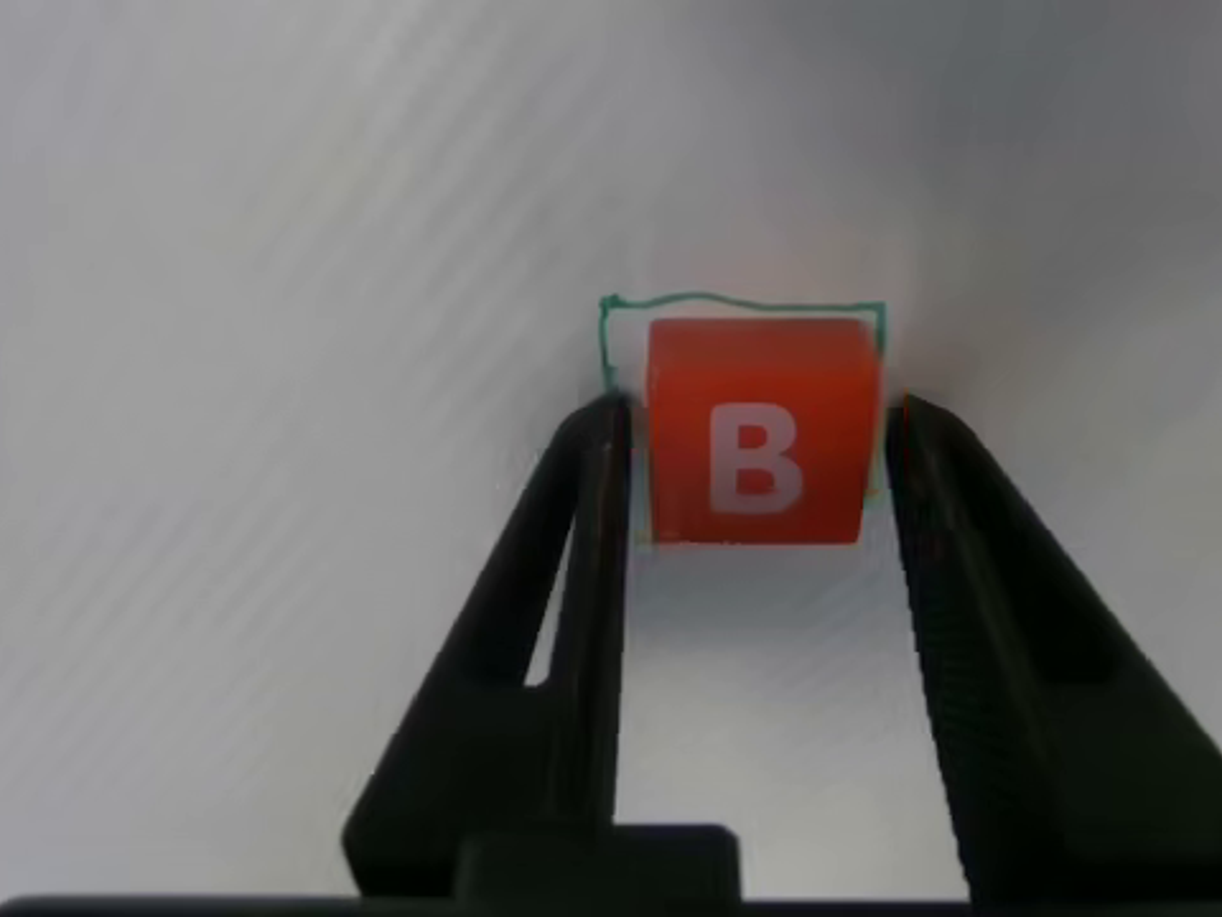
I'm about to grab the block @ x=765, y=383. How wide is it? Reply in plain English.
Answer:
Close to 0.030 m.
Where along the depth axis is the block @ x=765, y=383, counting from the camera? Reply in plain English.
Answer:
0.106 m from the camera.
